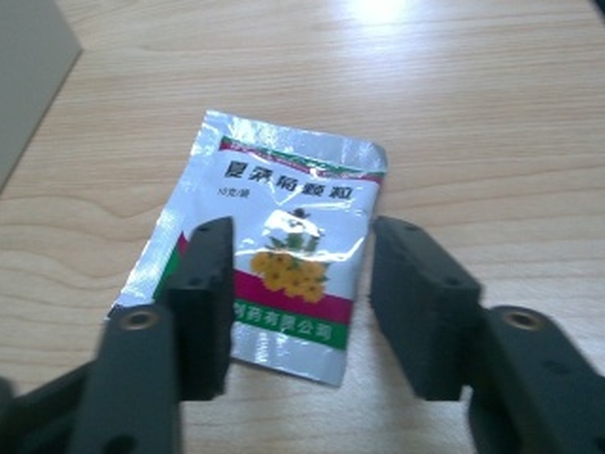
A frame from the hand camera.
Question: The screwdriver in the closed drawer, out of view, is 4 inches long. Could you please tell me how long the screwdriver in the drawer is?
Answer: The screwdriver in the drawer is 4 inches long.

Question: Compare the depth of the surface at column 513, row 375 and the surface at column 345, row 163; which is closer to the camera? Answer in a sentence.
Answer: It looks like the surface at column 513, row 375 is nearer.

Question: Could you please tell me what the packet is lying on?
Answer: A wooden table

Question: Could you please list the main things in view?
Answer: Sachet, table, black gripper fingers, grey object

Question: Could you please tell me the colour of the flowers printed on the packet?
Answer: Yellow

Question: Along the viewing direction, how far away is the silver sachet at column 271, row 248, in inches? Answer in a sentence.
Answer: Its depth is about 5 inches.

